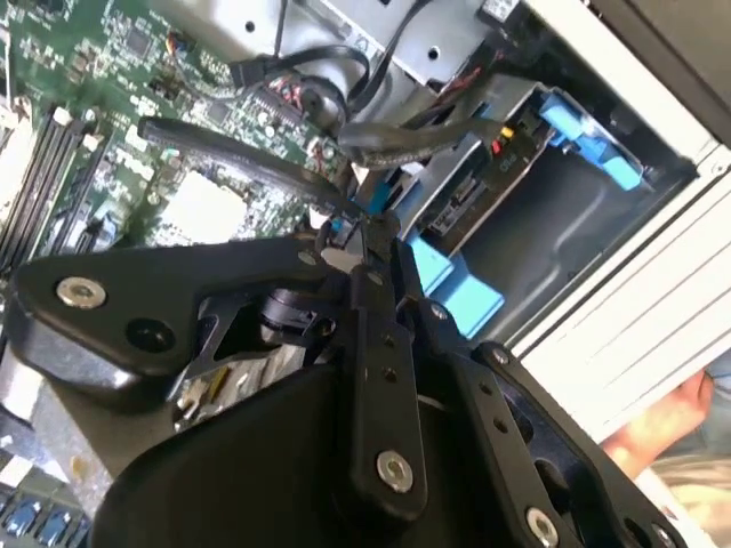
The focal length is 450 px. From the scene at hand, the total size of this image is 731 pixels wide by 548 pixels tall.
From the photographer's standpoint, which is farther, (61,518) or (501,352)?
(61,518)

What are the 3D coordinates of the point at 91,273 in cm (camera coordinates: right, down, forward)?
(-4.4, 0.0, 7.3)

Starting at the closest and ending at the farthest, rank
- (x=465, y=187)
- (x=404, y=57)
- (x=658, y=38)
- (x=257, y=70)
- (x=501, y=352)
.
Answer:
1. (x=501, y=352)
2. (x=658, y=38)
3. (x=465, y=187)
4. (x=404, y=57)
5. (x=257, y=70)

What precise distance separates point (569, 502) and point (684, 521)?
2.163ft

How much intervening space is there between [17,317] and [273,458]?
4.1 centimetres

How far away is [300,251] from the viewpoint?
11.2 centimetres

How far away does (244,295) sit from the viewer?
0.094 m

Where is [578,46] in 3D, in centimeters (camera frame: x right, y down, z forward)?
(6.8, -7.2, 14.2)

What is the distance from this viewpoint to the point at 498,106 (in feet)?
0.589

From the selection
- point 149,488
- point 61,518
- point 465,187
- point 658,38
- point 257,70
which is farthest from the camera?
point 61,518

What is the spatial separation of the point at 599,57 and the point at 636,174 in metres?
0.049

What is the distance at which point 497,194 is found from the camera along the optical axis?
184 millimetres

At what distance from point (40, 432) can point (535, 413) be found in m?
0.093

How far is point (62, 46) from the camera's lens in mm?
272

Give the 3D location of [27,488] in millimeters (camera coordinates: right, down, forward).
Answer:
(-227, 145, 302)

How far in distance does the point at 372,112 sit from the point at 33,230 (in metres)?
0.249

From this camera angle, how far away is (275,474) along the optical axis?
0.209 feet

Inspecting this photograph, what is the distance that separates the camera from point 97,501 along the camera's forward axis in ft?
0.199

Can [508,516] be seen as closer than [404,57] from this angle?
Yes

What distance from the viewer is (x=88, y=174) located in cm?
30.1

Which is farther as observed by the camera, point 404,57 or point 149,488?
point 404,57

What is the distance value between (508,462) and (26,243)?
363mm

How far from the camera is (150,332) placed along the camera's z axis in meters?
0.071
